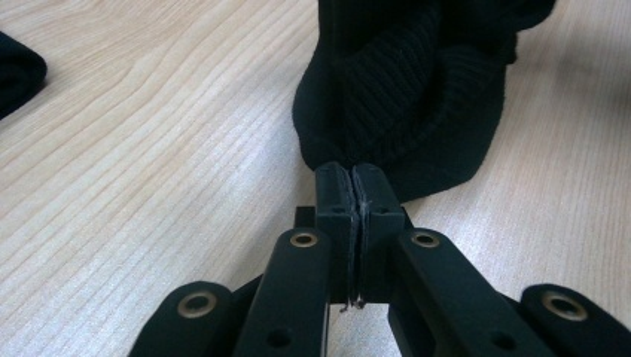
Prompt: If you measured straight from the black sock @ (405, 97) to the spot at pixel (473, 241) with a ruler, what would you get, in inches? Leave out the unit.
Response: 2.7

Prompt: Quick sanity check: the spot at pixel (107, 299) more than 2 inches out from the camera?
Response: Yes.

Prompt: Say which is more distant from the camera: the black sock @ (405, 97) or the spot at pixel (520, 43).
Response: spot at pixel (520, 43)

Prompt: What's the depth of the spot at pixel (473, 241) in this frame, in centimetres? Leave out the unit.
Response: 13.0

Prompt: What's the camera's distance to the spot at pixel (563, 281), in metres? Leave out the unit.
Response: 0.126

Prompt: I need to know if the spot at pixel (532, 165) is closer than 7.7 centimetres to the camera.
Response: No.

